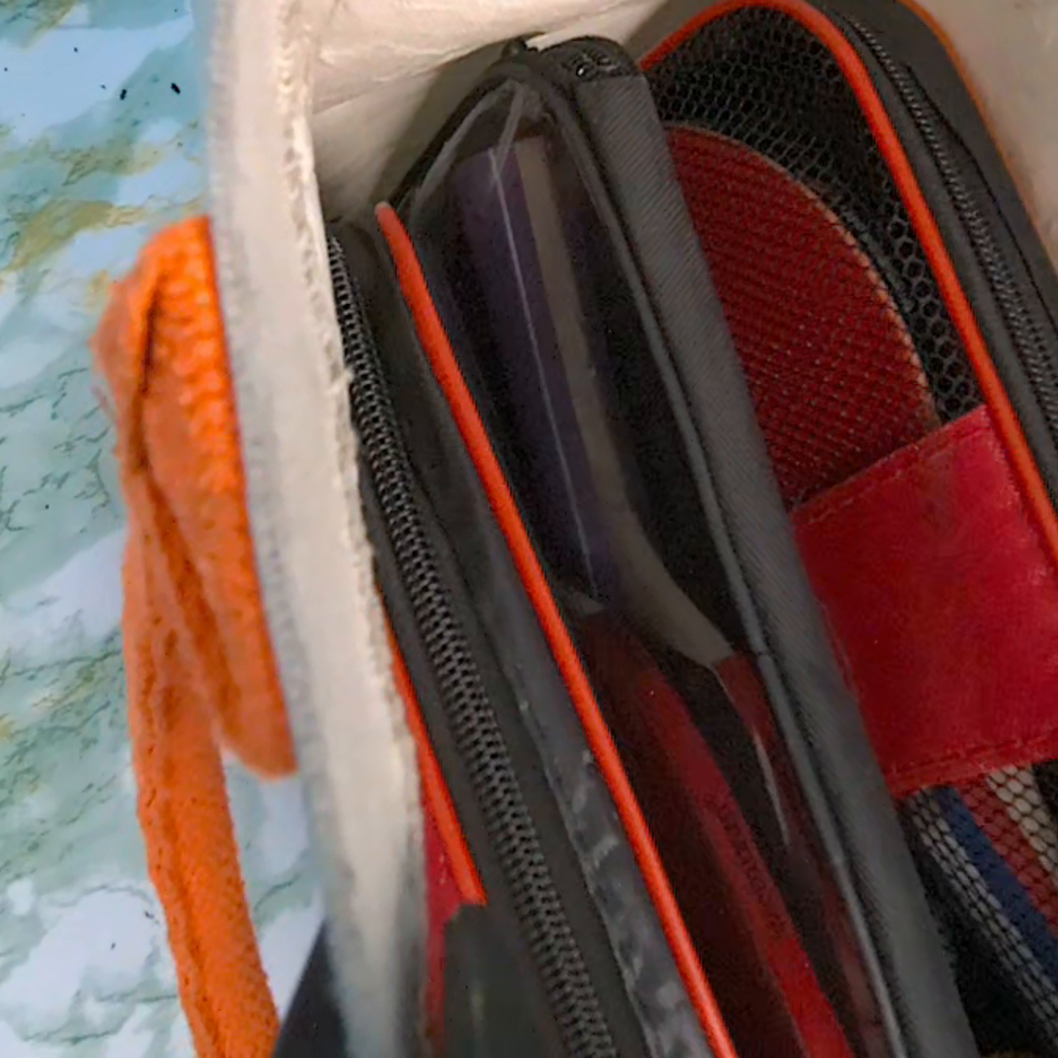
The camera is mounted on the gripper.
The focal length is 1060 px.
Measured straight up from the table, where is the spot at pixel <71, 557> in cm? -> 0.0 centimeters.
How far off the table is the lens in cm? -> 32.4 centimeters.
